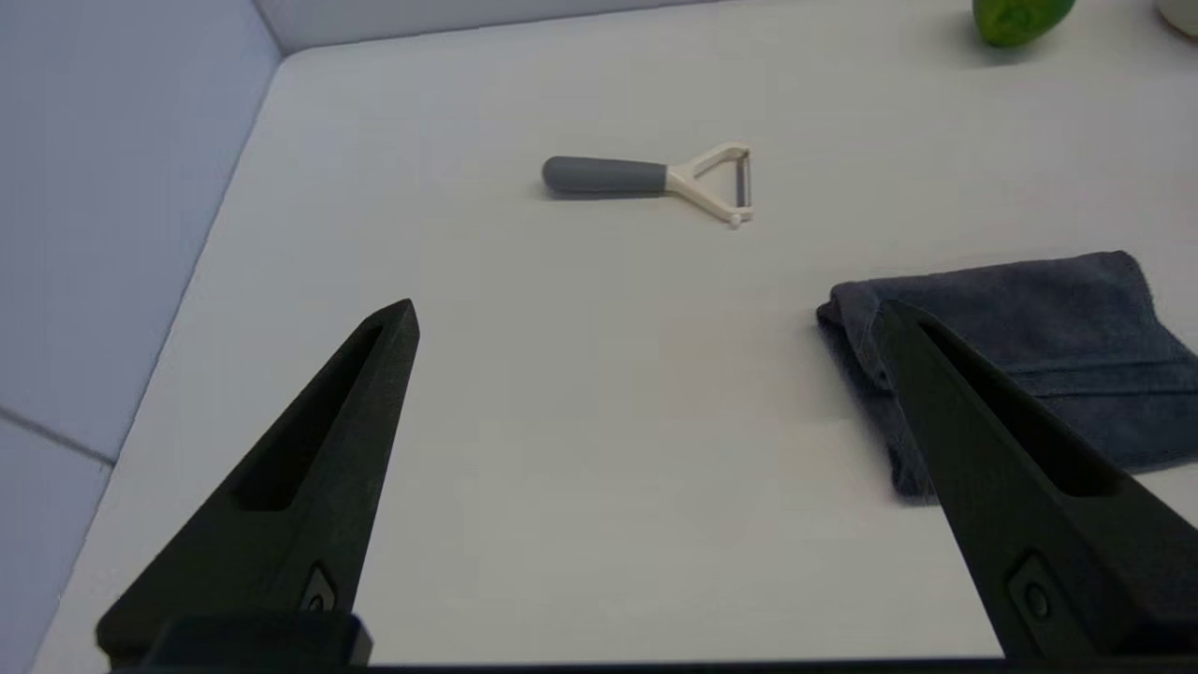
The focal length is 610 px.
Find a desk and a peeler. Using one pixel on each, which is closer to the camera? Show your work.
Desk: at (562, 422), depth ≈ 33.4 cm
Peeler: at (650, 179), depth ≈ 40.6 cm
Compare the depths: 33.4 < 40.6
Closer: desk
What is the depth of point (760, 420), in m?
0.324
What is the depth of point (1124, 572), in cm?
6.4
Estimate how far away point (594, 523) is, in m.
0.304
